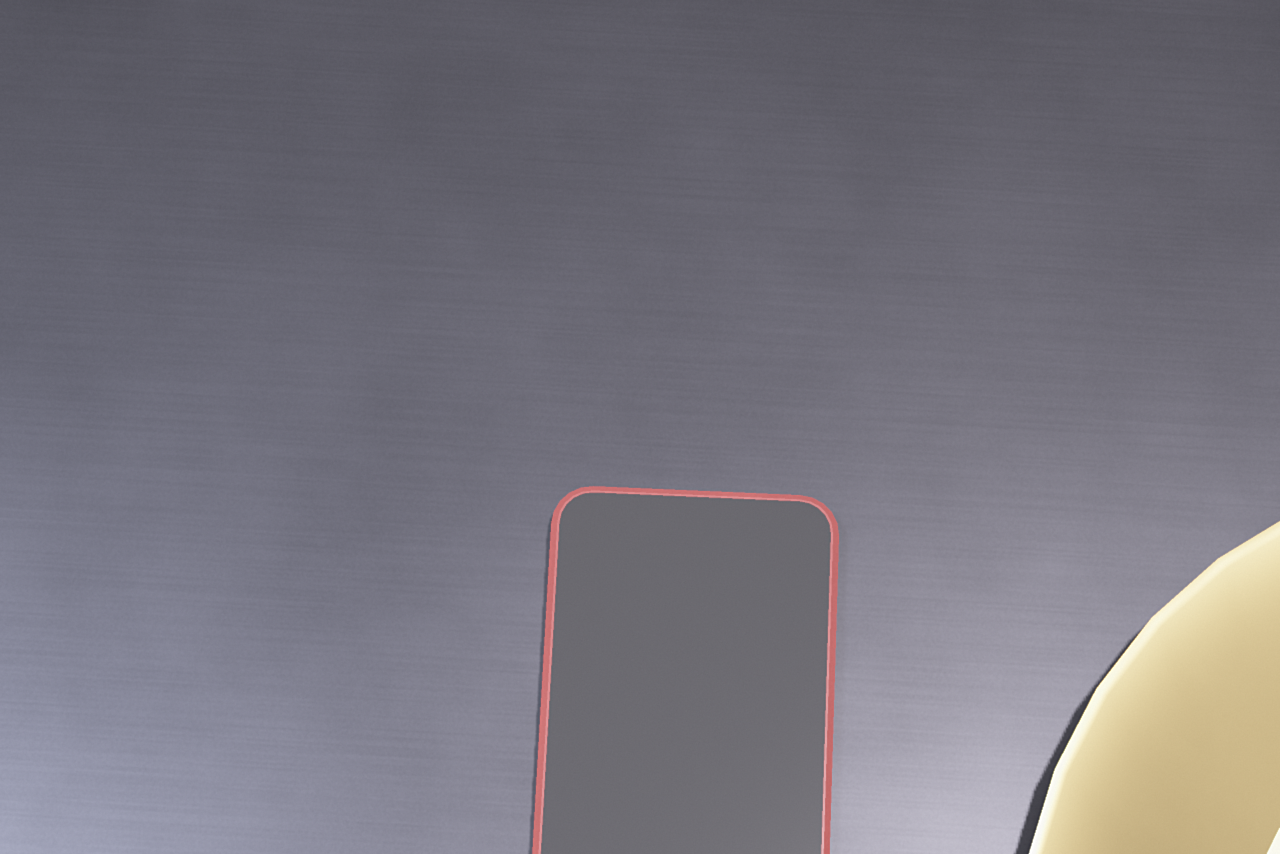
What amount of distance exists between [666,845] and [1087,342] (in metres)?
0.16

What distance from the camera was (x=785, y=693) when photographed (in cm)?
74.7

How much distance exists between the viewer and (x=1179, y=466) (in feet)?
2.53

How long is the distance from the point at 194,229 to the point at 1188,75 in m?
0.25

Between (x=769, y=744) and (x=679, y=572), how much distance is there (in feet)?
0.15

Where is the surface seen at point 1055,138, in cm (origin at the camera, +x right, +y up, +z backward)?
(10.4, 7.2, -79.8)

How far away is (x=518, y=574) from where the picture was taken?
765mm

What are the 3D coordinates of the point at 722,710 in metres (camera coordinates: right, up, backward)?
(0.019, -0.067, -0.746)

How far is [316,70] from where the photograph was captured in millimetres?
805

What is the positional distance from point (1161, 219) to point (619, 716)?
186 mm

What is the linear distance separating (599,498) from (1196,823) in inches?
6.28

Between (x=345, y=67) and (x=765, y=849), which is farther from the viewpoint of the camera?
(x=345, y=67)

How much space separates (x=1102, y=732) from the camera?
28.88 inches

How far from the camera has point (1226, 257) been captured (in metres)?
0.79

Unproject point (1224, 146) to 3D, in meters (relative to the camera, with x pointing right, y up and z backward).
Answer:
(0.147, 0.070, -0.797)

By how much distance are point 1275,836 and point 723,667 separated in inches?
5.29

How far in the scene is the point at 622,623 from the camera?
753mm

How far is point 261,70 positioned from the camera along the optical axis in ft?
2.64

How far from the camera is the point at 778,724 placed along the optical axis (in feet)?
2.44
